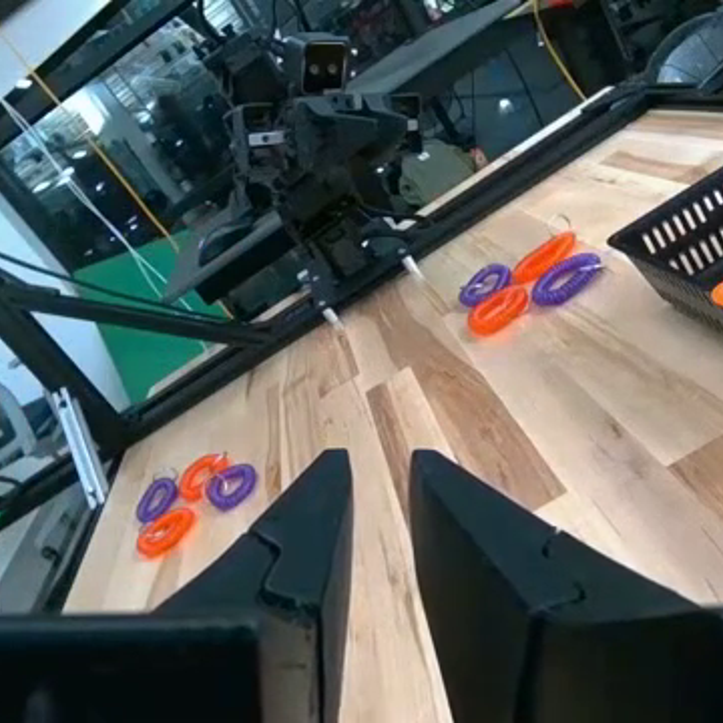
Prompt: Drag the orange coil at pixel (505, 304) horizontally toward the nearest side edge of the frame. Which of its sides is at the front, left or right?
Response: right

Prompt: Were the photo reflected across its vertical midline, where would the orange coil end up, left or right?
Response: left

